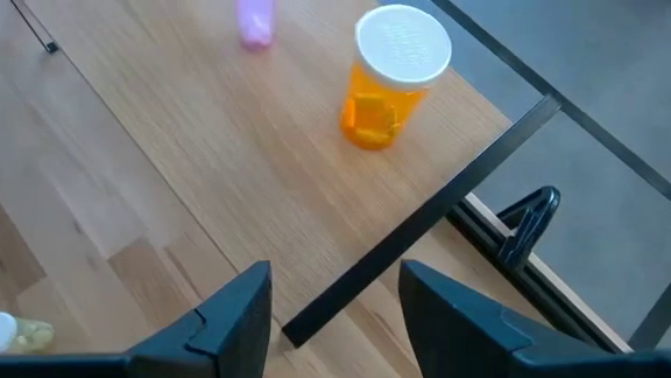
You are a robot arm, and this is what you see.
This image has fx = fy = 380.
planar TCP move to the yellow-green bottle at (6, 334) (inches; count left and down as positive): [+8.4, +4.3]
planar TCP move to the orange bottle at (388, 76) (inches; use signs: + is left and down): [-1.0, -2.1]
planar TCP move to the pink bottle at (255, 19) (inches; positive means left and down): [+1.6, -3.3]
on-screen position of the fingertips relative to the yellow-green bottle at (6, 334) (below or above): above
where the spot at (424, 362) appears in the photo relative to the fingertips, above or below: below
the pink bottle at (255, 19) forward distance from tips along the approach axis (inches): 6.1
